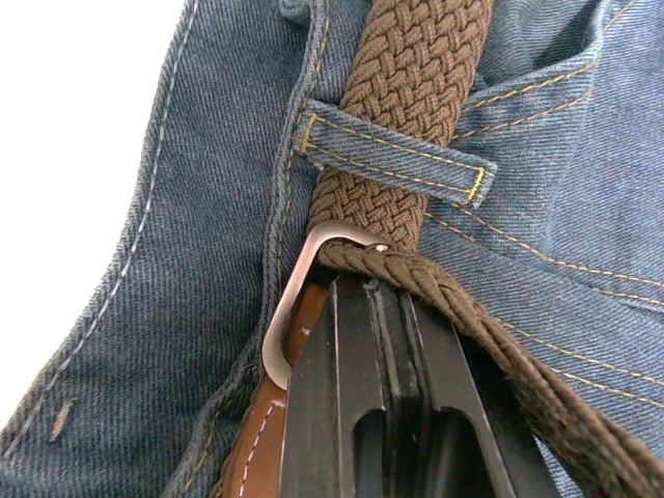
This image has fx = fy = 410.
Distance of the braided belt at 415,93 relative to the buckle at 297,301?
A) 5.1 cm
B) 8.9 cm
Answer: A
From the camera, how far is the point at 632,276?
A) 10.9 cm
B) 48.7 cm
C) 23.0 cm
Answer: A
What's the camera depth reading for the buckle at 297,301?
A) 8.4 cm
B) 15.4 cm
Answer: A
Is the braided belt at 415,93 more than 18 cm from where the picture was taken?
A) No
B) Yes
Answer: A
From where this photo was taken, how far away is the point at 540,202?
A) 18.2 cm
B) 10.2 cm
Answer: B
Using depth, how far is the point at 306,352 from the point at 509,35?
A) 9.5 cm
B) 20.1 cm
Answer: A
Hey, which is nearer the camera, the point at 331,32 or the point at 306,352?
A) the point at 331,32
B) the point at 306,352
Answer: B
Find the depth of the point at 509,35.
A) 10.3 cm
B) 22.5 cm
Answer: A
